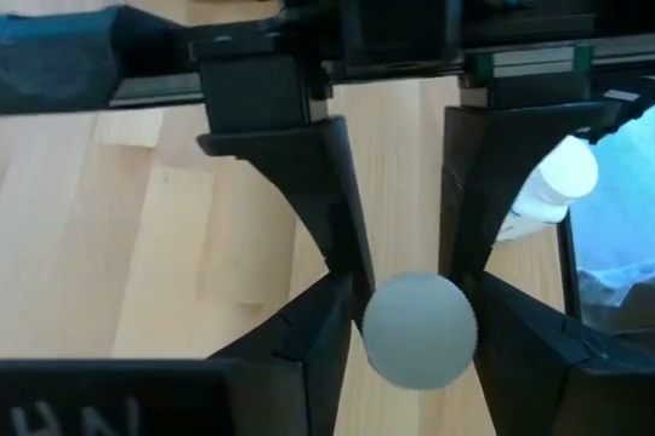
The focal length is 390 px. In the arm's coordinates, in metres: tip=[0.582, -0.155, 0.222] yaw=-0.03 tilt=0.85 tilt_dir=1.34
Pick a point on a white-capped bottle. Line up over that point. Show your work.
White-capped bottle: at (420, 330)
Spot straight below the gripper: (406, 289)
Gap right in the picture ≈ 0.001 m
Gap up in the picture ≈ -0.012 m
Picture right, in the arm's axes = (cos(yaw), sin(yaw)) = (cos(-0.03), sin(-0.03)) = (1.000, -0.030)
Picture up, in the arm's axes = (-sin(yaw), cos(yaw)) = (0.030, 1.000)
Move = gap right * picture right + gap up * picture up = 0.001 * (1.000, -0.030) + (-0.012) * (0.030, 1.000) = (0.001, -0.012) m
Target = tip + move = (0.582, -0.155) + (0.001, -0.012) = (0.583, -0.167) m
Distance to move = sqrt(0.001^2 + (-0.012)^2) = 0.012 m
Lined up already (within 0.02 m)? 0.012 < 0.02, so yes
